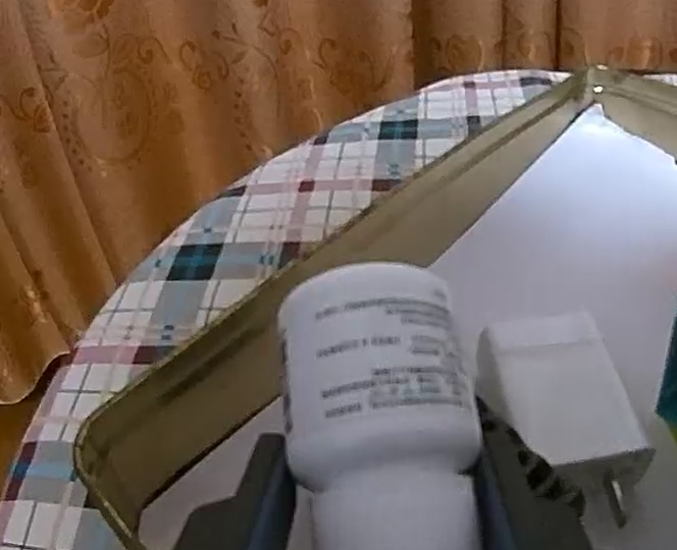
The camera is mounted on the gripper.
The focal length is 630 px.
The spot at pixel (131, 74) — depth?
61.8 centimeters.
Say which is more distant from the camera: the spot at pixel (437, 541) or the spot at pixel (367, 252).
The spot at pixel (367, 252).
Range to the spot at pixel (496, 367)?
17.4 centimeters.
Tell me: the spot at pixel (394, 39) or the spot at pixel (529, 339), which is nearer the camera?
The spot at pixel (529, 339).
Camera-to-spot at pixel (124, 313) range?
24.5 centimeters.
